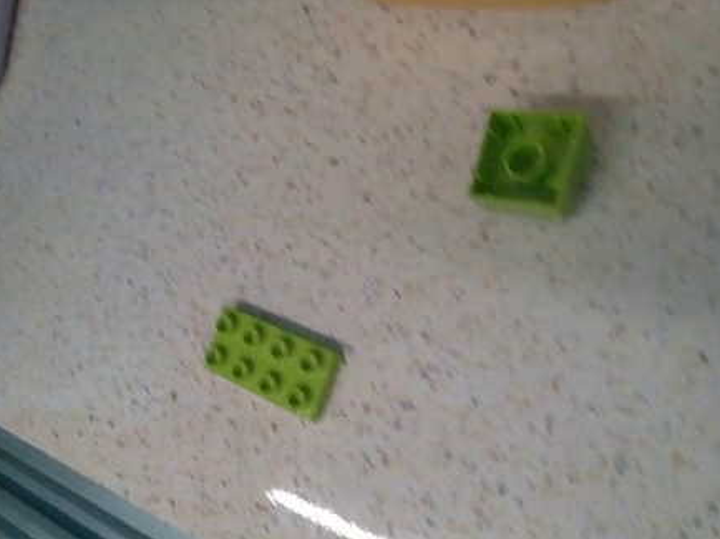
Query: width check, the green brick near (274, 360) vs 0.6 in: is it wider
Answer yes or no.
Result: yes
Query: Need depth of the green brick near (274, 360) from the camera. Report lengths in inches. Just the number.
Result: 11.2
